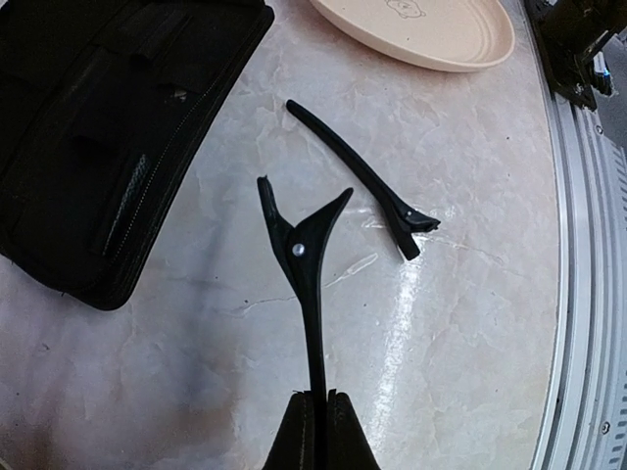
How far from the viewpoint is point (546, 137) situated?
241 mm

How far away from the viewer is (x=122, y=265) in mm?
141

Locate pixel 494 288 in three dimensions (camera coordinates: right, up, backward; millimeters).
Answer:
(110, -32, -191)

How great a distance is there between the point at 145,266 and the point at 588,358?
0.984 ft

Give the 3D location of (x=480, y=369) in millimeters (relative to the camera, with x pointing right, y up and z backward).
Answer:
(96, -78, -175)

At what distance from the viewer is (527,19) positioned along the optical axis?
30.5 cm

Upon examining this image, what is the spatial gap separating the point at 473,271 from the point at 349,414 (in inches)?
5.66

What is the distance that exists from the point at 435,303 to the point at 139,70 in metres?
0.224

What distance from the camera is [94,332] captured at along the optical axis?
5.75 inches

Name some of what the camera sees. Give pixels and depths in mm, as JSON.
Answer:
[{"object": "thin black elongated hair clip", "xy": [307, 274], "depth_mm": 86}]

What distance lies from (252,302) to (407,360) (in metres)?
0.086

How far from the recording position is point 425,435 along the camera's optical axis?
0.159 meters

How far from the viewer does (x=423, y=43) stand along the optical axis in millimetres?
237

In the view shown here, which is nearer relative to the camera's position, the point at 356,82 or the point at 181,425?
the point at 181,425

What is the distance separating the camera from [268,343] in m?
0.161

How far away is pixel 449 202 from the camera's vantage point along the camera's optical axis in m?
0.202

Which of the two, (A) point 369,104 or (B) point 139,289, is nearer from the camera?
(B) point 139,289

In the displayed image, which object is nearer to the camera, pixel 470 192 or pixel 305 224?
pixel 305 224
